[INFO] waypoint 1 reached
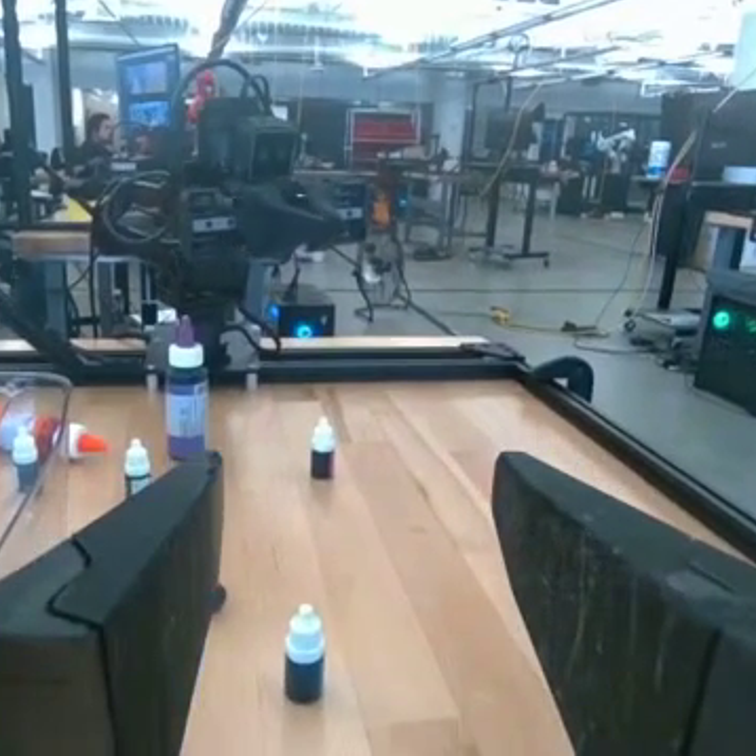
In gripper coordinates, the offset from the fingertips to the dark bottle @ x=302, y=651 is one centimetre to the left, eighteen centimetres down and sixteen centimetres forward.
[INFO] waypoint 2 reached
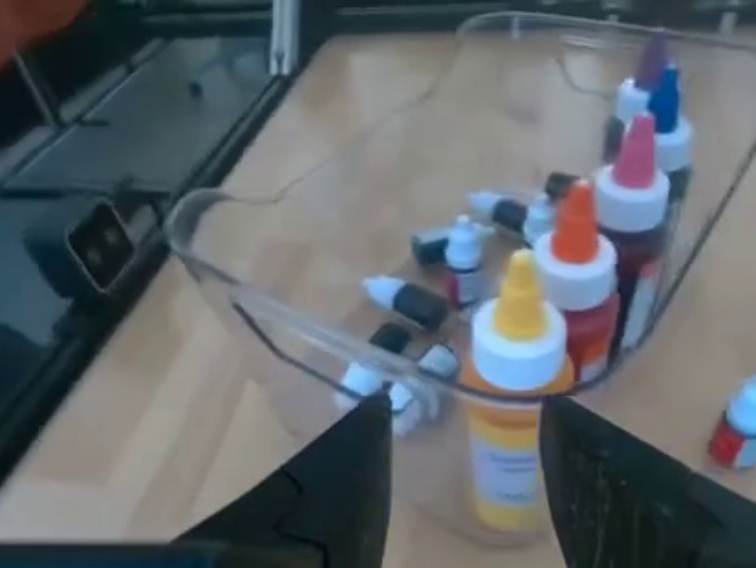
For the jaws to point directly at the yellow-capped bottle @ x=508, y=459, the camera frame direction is down.
